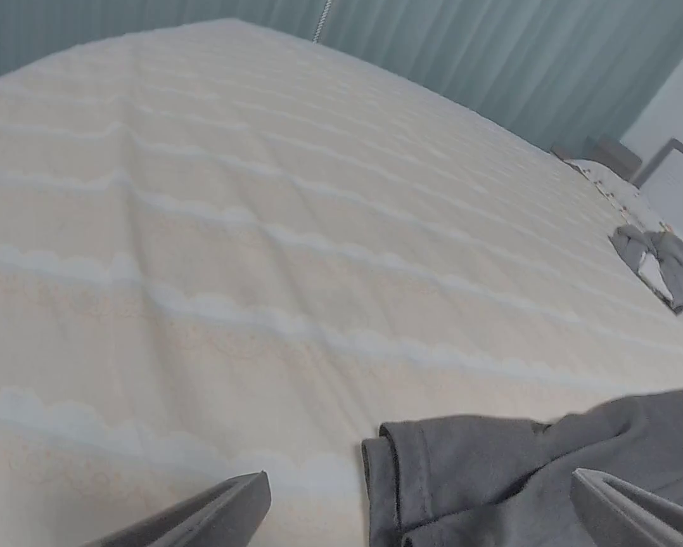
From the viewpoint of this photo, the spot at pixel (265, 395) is 0.14 m away.
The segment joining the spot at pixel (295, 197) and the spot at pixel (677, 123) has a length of 2.10 m.
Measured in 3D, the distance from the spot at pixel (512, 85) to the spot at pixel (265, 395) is 1.77 m.
